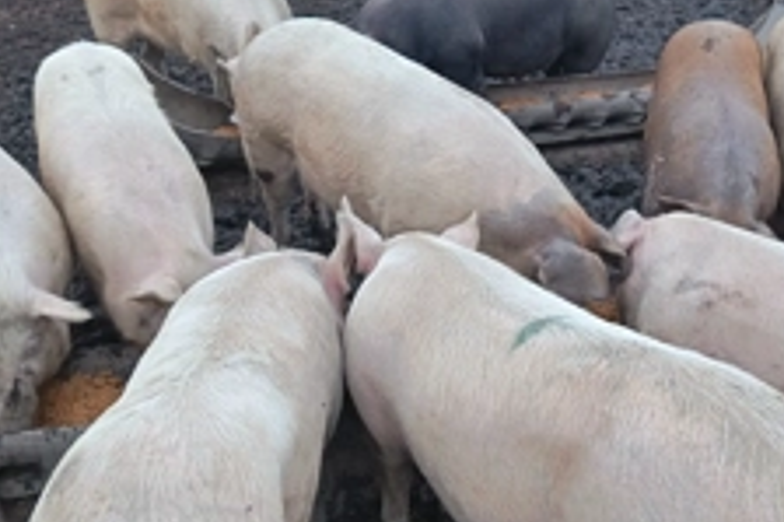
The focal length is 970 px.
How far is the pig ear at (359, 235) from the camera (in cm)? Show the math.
Edge pixels: (344, 196), (371, 271)
True size ≈ 18.1 cm
Size in pixels = sqrt((371 - 344)^2 + (271 - 196)^2) = 80 px
Distance = focal length * true size / size in pixels = 970 * 18.1 / 80 = 219.5 cm
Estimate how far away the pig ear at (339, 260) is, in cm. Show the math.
Edge pixels: (341, 209), (340, 311)
True size ≈ 23.2 cm
Size in pixels = sqrt((341 - 340)^2 + (311 - 209)^2) = 102 px
Distance = focal length * true size / size in pixels = 970 * 23.2 / 102 = 220.6 cm
